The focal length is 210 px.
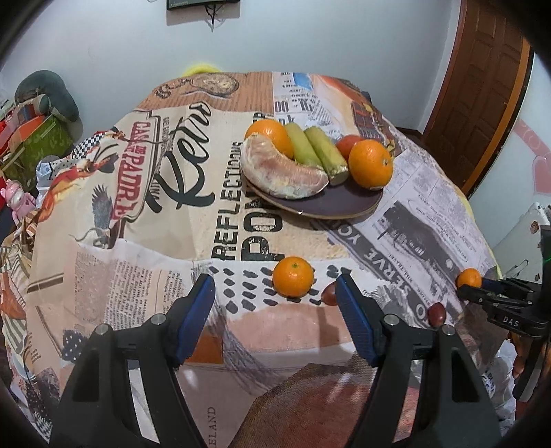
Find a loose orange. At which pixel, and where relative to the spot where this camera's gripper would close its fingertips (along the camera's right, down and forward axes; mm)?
[293,277], offset (13, 8, 29)

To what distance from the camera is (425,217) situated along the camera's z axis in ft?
0.830

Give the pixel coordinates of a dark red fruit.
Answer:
(329, 294)

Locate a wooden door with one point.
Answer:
(482, 86)

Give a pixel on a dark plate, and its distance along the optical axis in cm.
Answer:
(330, 206), 23.6 cm

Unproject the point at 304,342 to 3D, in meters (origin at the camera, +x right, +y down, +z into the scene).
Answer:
(0.021, 0.091, 0.141)

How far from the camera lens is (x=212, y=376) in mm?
117

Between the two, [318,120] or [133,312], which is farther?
[318,120]

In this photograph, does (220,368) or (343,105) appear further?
(343,105)

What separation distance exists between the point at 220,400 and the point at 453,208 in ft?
1.366

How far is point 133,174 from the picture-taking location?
0.784 ft

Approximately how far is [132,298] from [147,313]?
18mm

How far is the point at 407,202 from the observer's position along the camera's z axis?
0.270 meters

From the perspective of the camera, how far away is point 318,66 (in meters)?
1.117

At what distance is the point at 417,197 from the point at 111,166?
46.2 cm

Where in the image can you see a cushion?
[45,96]

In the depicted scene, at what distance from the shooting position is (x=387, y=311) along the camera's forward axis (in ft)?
0.531

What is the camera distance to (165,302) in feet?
0.493

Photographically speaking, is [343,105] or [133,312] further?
[343,105]

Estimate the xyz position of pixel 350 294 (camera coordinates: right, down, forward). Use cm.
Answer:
(3.5, 3.4, 9.3)

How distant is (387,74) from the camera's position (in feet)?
4.012

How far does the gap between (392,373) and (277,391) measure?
0.351ft
